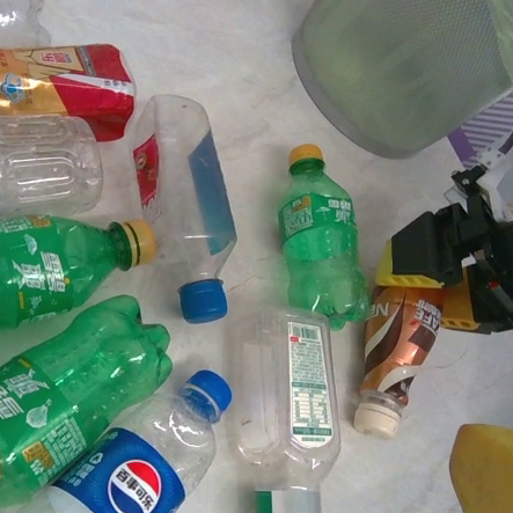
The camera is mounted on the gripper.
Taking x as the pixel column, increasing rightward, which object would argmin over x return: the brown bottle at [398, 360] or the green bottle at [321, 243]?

the green bottle

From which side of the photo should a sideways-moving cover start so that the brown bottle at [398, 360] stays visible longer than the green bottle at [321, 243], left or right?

left

